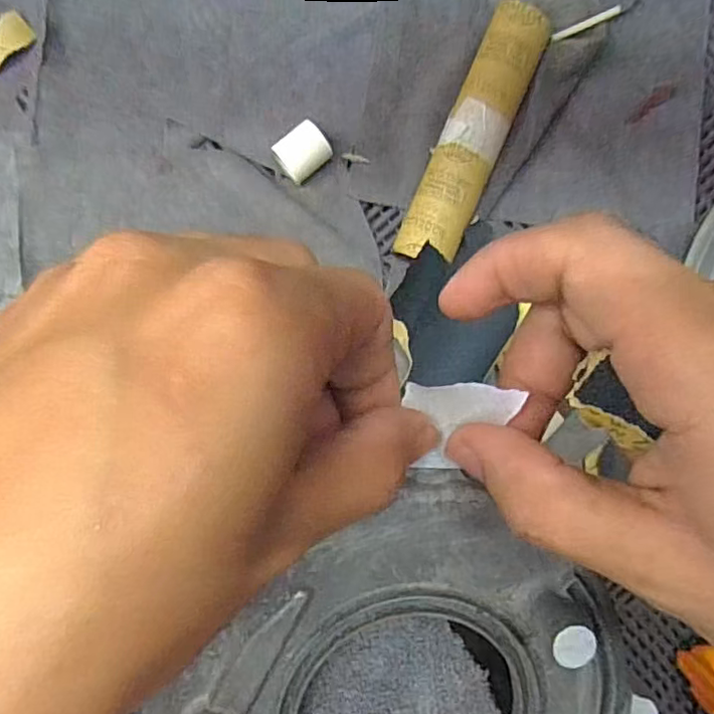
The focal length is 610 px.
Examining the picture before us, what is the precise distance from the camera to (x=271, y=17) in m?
0.668

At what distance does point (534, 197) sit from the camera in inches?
27.58

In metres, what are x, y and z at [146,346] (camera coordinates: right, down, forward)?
(-0.034, -0.002, 0.098)

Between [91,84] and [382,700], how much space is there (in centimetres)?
67.0

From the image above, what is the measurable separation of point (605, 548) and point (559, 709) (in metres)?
0.082

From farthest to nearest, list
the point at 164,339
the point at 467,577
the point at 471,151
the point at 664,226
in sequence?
1. the point at 664,226
2. the point at 471,151
3. the point at 467,577
4. the point at 164,339

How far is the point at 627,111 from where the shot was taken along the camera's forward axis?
27.57 inches

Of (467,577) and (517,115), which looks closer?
(467,577)

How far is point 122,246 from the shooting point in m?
0.115

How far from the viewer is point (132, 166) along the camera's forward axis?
65.2 centimetres

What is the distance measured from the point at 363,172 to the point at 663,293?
0.585 meters

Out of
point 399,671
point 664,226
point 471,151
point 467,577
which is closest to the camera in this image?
point 467,577

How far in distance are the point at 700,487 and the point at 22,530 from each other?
0.380 feet

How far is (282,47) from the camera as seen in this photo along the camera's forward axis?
67.0 centimetres

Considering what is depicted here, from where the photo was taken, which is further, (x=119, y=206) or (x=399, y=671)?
(x=119, y=206)

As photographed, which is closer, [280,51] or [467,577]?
[467,577]

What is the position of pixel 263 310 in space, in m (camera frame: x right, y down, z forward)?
(-0.016, -0.008, 0.102)

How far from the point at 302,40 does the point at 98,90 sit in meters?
0.225

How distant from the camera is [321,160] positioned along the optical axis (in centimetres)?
64.5

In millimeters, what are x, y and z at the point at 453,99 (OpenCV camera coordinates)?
(106, -283, 667)

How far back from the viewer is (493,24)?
0.637 meters

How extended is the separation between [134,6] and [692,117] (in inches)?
25.05

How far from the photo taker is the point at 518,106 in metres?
0.647
